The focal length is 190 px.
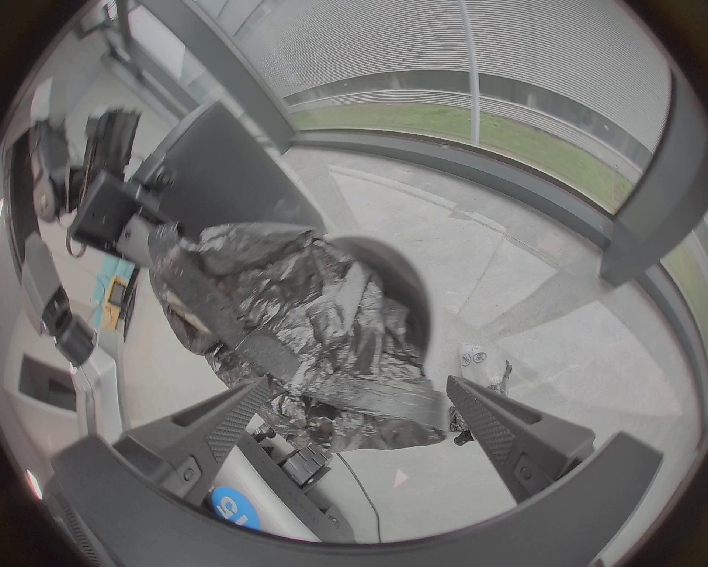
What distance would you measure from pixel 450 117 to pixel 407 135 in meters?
0.174

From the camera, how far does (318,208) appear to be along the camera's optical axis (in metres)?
0.649

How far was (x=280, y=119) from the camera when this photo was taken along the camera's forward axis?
824mm

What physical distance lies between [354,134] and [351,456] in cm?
106.4

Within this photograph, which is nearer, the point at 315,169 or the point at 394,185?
the point at 394,185

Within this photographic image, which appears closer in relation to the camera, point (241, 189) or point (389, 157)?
point (241, 189)

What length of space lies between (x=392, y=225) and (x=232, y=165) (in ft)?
1.300

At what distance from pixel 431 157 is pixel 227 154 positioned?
53.1cm

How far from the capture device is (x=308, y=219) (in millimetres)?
450

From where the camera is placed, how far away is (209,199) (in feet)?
0.783

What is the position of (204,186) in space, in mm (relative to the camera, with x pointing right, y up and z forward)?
(-224, 147, 223)

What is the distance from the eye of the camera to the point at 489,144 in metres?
0.387

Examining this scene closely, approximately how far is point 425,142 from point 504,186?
285mm

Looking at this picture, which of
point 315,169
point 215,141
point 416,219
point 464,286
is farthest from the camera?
point 315,169

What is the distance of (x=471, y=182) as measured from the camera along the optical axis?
453 millimetres

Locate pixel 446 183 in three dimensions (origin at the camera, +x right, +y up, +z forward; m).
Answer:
(0.269, 0.292, 0.483)

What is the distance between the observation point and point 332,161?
73.3cm

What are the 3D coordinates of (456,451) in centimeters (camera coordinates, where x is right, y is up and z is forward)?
(20.1, -32.3, 27.3)

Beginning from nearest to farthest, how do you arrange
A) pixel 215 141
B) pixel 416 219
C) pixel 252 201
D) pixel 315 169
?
pixel 215 141 → pixel 252 201 → pixel 416 219 → pixel 315 169

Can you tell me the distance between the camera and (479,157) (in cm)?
41.7

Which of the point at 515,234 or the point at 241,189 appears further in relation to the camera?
the point at 515,234

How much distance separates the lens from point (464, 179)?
0.464 meters

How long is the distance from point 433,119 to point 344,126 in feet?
1.425
